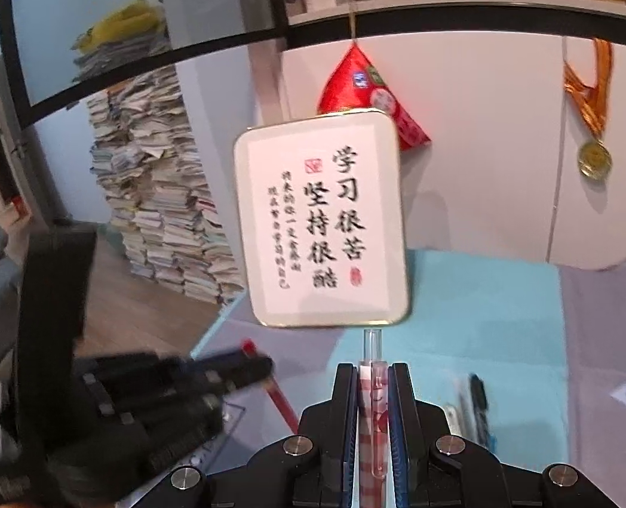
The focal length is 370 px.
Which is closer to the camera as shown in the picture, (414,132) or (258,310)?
(258,310)

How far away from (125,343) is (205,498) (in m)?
1.50

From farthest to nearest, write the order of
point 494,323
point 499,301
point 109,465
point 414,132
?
point 414,132 > point 499,301 > point 494,323 > point 109,465

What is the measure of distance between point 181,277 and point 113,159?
1.837 ft

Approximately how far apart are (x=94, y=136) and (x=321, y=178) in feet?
4.36

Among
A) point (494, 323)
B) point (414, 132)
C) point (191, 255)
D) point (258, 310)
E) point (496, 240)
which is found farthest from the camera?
point (191, 255)

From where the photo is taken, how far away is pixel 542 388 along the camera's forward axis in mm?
288

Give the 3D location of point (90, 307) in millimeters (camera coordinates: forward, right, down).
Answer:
(1631, -1156, 245)

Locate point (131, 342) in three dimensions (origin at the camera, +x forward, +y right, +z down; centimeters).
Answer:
(132.6, -74.4, 33.8)

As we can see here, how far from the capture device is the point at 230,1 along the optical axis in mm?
568

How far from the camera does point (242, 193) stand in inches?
17.15

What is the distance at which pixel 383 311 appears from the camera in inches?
16.20

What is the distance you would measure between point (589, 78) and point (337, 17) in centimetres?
44.8

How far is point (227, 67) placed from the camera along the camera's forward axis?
0.67 m

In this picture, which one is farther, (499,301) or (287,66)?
(287,66)

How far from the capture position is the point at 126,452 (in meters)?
0.11

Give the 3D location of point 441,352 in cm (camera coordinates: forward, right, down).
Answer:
(36.2, 13.4, 10.4)

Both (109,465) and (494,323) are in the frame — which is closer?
(109,465)

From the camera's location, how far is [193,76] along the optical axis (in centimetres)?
72.3

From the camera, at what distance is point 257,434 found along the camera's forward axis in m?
0.33

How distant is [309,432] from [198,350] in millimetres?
399

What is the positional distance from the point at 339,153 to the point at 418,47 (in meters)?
0.29

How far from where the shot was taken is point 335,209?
0.41 meters
